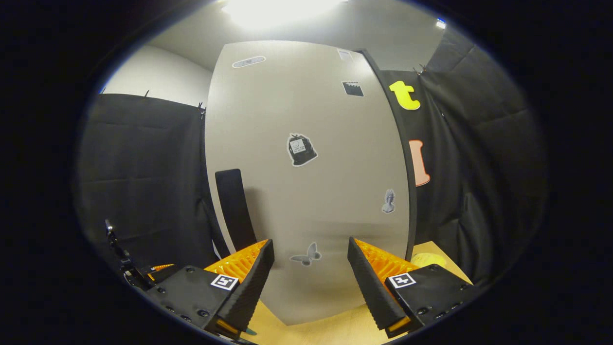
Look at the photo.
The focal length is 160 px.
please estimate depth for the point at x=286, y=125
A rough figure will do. about 10 inches
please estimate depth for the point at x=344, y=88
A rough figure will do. about 10 inches
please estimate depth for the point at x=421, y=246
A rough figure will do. about 24 inches
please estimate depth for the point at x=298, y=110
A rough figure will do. about 10 inches
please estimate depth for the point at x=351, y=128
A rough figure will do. about 10 inches
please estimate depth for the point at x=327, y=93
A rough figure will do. about 10 inches
